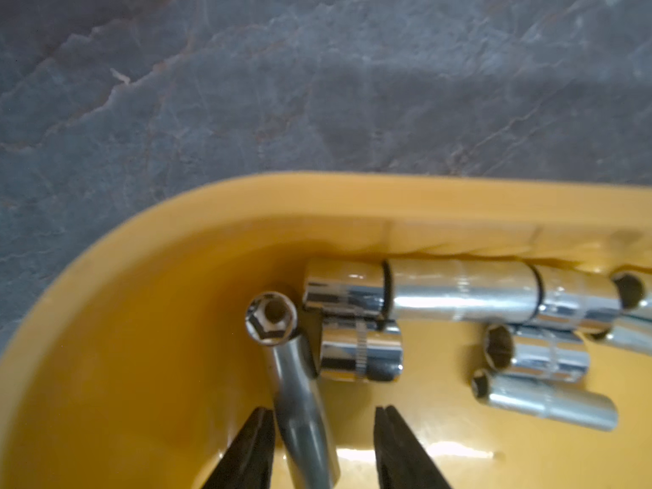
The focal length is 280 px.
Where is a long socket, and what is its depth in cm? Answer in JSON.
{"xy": [270, 319], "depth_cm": 8.5}
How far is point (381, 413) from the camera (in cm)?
8.7
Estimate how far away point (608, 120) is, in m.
0.108
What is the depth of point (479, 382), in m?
0.100
